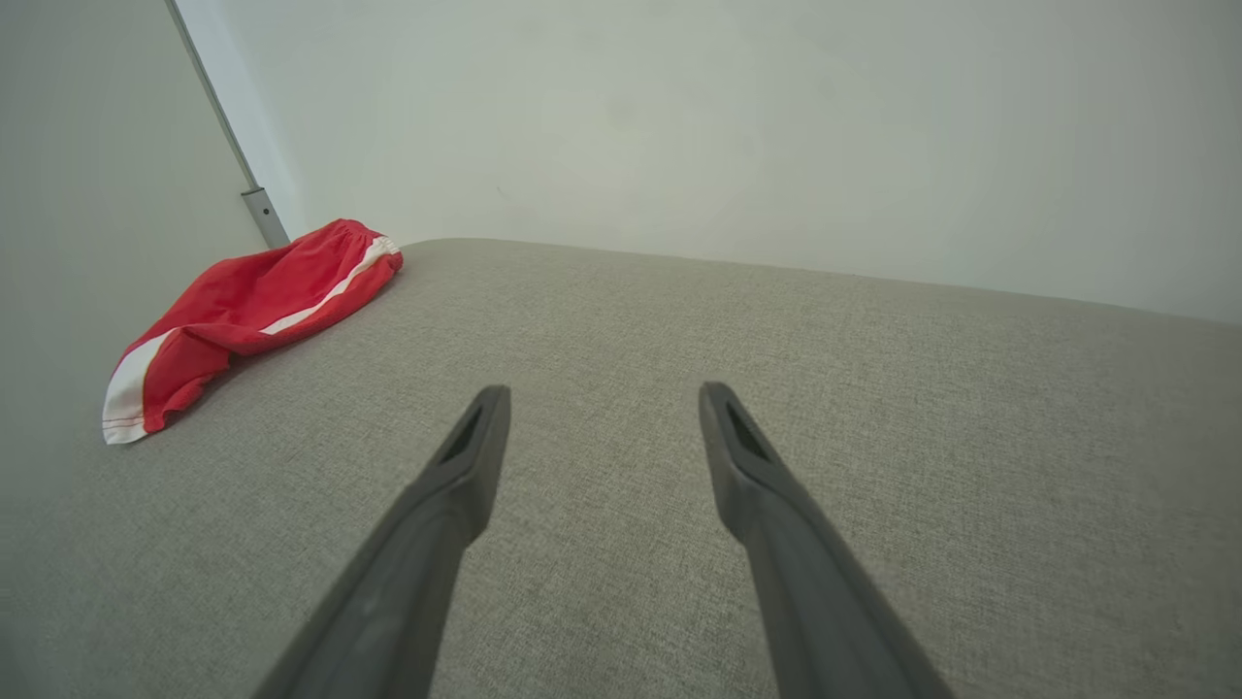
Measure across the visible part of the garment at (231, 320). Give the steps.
Actual size ≈ 24.3 cm
Endpoints: (105, 398), (377, 232)
Size in the image = √((377 - 105)² + (398 - 232)²) = 319 px
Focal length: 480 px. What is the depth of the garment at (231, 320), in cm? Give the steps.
Distance = focal length × actual size / size in the image = 480 × 24.3 / 319 = 36.6 cm
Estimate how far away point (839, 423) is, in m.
0.224
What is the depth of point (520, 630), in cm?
16.8
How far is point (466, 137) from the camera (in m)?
0.692
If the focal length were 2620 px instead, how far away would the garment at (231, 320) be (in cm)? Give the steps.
Distance = focal length × actual size / size in the image = 2620 × 24.3 / 319 = 199.6 cm
